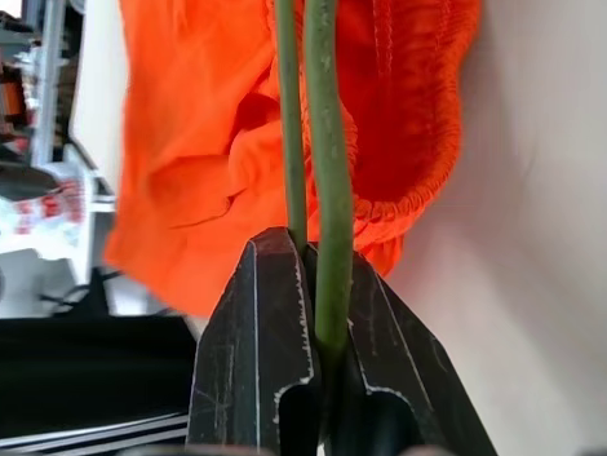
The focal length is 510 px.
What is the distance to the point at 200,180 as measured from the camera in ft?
0.876

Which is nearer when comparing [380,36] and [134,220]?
[380,36]

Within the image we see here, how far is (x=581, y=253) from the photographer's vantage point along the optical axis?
12.6 centimetres

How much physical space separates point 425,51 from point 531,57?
2.7cm

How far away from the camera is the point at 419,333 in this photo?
0.068 m

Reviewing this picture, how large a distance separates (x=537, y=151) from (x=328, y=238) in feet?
0.295

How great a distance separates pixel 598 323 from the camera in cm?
12.3

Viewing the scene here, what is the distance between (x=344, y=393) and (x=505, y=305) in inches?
3.62

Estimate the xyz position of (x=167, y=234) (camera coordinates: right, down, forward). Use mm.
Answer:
(-80, 4, 294)

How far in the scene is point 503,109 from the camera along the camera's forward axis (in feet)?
0.464

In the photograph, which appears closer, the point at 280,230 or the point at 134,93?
the point at 280,230

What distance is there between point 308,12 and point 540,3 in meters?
0.094

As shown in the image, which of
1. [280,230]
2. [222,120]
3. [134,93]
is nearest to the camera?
[280,230]

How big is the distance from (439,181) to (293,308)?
2.58 inches

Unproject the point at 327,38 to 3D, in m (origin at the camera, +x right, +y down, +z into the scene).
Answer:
(0.003, -0.025, 0.066)

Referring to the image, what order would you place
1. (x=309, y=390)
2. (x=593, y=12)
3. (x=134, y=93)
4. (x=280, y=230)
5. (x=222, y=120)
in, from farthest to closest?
(x=134, y=93), (x=222, y=120), (x=593, y=12), (x=280, y=230), (x=309, y=390)

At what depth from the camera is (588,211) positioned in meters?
0.125

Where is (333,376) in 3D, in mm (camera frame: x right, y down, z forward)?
(4, 19, 67)

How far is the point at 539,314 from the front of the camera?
0.135 metres

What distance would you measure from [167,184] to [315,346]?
251 millimetres

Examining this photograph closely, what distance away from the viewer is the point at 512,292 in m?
0.141

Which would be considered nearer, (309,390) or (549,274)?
(309,390)

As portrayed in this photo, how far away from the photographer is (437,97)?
0.136 metres
